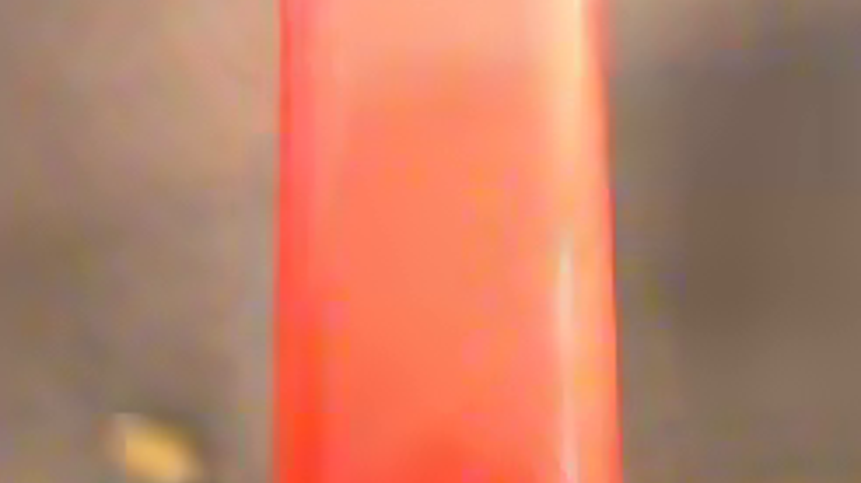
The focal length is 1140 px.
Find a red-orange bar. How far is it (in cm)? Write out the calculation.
Position in the image: (432, 407)
Endpoints: (274, 425), (617, 425)
Span in the image = 617 - 274 = 343 px
True span ≈ 2.1 cm
Distance from the camera = focal length · true span / span in the image = 1140 · 2.1 / 343 = 7.0 cm
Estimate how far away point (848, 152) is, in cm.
19.7
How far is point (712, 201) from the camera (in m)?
0.20
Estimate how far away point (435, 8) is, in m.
0.07
